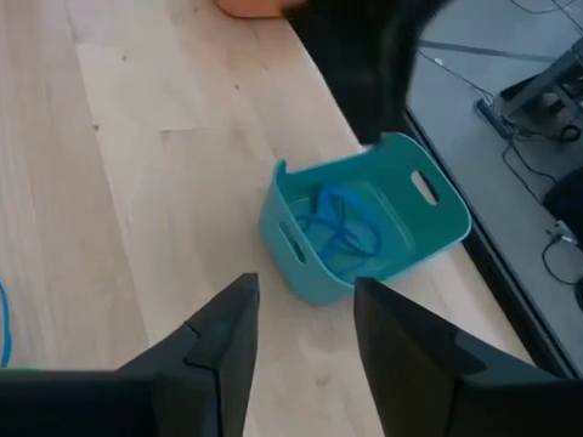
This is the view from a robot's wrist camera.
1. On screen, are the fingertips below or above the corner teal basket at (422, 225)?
Below.
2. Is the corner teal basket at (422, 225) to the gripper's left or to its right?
Right.
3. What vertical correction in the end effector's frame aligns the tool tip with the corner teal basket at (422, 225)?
Down by 2.6 in.
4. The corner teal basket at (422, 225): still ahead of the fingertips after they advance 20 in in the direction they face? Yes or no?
No.
